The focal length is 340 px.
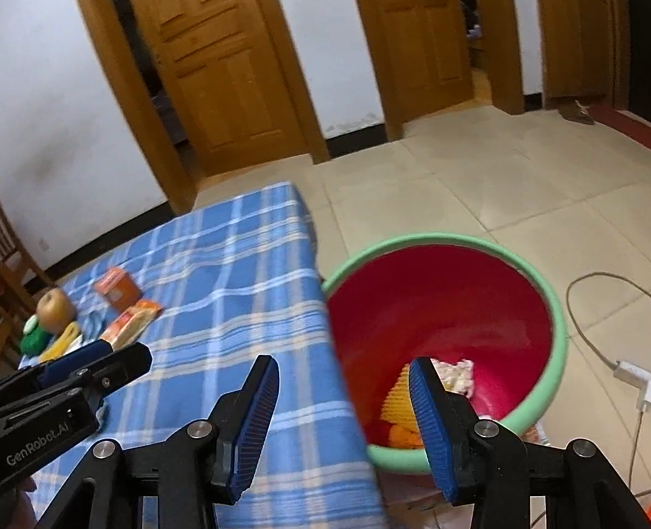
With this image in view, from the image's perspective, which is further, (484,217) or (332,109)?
(332,109)

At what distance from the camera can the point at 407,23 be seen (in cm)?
166.4

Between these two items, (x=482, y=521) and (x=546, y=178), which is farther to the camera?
(x=546, y=178)

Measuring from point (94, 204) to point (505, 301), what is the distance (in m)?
2.233

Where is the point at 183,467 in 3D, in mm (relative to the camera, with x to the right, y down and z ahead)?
(-31, 42, 58)

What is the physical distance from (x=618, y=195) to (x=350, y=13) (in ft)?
5.017

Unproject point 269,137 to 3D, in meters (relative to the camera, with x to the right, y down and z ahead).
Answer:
(-0.355, -0.794, 1.997)

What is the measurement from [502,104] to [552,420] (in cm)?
208.4

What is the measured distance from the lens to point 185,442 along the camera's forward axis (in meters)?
0.065

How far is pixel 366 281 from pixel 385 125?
1660 mm

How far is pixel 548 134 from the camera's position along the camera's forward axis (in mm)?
1517

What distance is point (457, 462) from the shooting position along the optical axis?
61 mm

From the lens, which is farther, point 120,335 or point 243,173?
point 243,173

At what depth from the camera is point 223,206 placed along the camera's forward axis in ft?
1.655

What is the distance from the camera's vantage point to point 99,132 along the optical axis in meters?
1.499

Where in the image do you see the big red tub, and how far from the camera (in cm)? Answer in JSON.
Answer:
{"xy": [442, 297], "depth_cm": 39.4}

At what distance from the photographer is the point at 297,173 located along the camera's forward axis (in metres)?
1.871

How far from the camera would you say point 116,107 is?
1.438 metres
